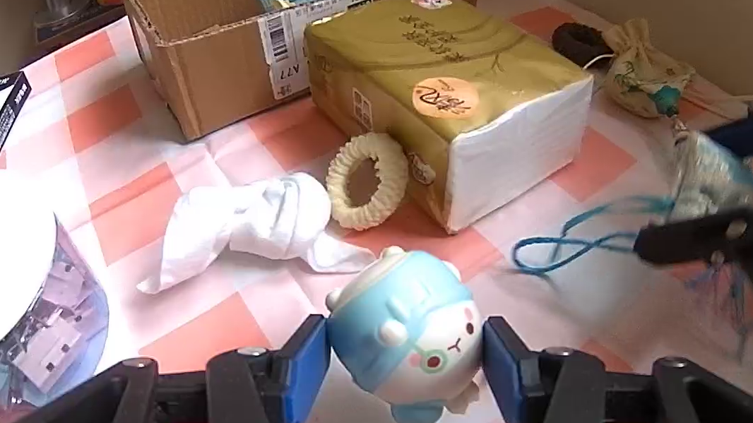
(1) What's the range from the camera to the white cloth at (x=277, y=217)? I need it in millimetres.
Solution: 225
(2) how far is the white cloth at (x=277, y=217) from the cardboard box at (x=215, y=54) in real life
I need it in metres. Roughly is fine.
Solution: 0.11
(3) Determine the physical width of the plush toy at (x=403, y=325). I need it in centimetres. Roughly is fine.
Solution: 4
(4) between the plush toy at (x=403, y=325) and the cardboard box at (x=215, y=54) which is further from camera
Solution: cardboard box
